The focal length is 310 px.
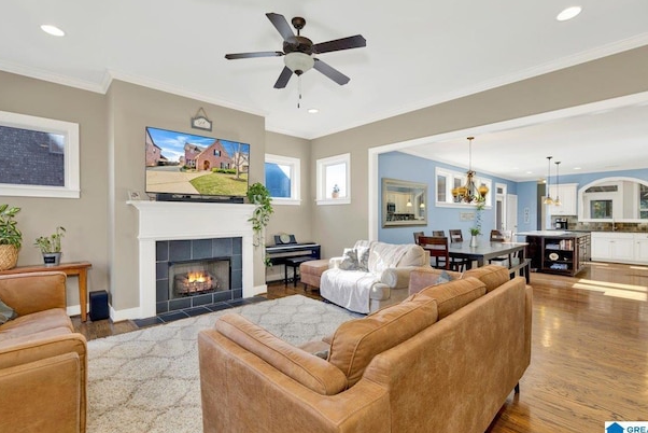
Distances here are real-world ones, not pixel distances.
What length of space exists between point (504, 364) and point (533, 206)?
11.8 meters

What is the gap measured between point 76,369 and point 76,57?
136 inches

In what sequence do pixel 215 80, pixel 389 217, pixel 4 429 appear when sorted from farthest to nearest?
1. pixel 389 217
2. pixel 215 80
3. pixel 4 429

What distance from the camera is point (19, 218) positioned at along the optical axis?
364cm

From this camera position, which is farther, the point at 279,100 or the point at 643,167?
the point at 643,167

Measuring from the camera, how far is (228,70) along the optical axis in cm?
361

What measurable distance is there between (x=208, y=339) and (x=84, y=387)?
88 centimetres

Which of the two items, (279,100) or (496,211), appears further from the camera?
(496,211)

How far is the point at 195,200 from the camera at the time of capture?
168 inches

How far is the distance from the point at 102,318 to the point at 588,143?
8.91m

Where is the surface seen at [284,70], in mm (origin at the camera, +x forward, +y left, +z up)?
(2865, 359, 1338)

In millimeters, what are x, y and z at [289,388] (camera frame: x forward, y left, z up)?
(998, 112, -552)

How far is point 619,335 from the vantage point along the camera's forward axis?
10.4ft

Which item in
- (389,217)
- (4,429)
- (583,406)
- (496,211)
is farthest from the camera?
(496,211)

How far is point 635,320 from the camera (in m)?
3.62

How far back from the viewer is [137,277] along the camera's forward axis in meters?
3.84

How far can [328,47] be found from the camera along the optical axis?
2.46 metres

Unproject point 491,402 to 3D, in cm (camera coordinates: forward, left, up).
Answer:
(172, -94, -104)

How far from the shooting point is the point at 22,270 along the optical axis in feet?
10.8

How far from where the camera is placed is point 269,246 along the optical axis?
18.6ft

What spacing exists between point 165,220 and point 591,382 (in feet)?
14.8

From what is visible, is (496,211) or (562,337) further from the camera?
(496,211)

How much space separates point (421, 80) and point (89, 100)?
420 centimetres
